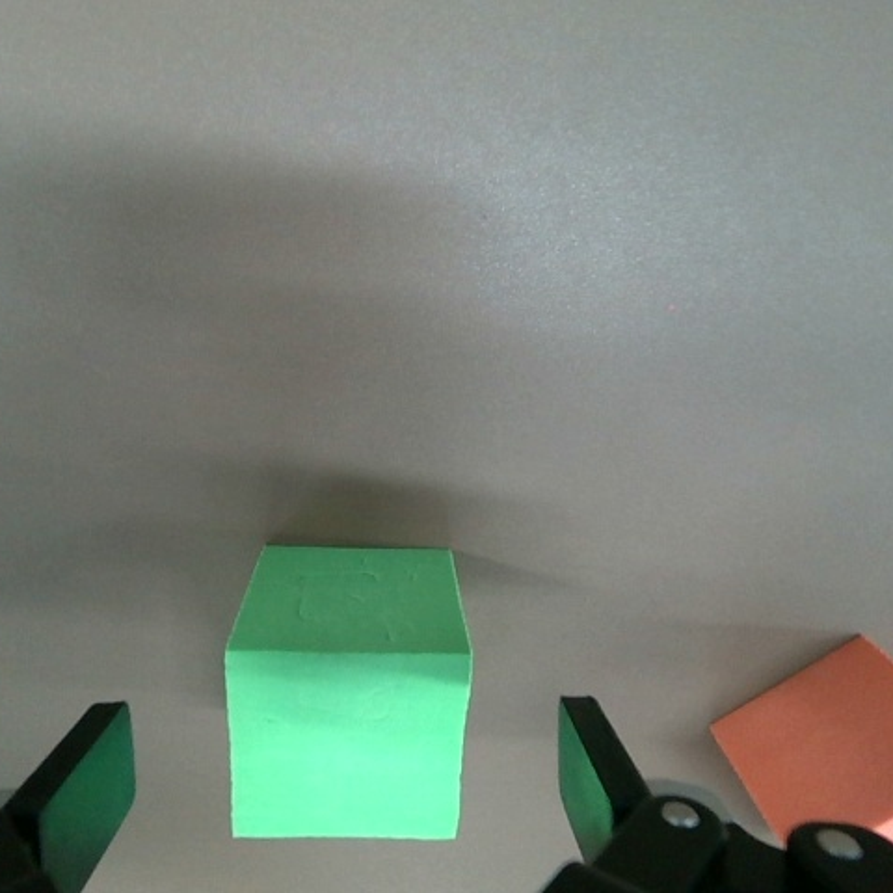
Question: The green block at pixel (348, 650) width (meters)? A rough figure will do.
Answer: The green block at pixel (348, 650): about 0.06 m.

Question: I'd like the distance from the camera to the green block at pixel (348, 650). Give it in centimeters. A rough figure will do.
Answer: The green block at pixel (348, 650) sits about 18 cm away.

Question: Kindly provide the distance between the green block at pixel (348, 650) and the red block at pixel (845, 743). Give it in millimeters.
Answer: About 157 mm.

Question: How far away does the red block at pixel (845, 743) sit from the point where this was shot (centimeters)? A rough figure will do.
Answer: 21 cm from the camera.

